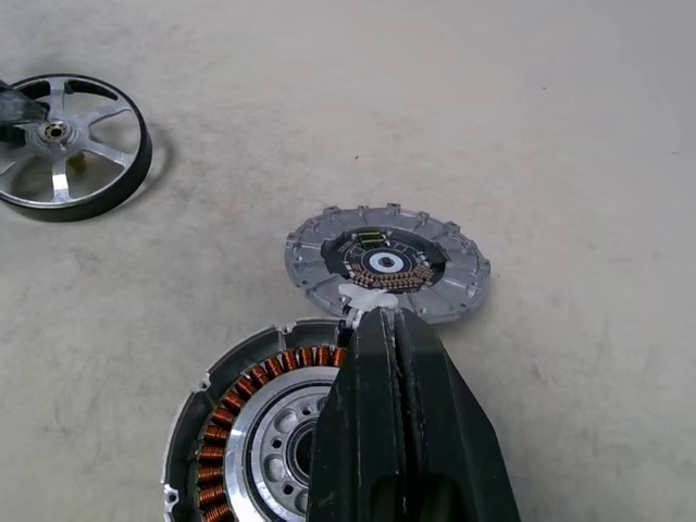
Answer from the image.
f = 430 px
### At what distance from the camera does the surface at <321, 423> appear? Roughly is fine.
~7 cm

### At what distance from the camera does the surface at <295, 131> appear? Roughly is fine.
~23 cm

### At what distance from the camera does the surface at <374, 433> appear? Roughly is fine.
~6 cm

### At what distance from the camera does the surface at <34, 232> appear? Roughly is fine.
~16 cm

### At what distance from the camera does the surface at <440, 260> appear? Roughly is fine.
~16 cm

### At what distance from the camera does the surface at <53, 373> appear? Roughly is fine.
~13 cm

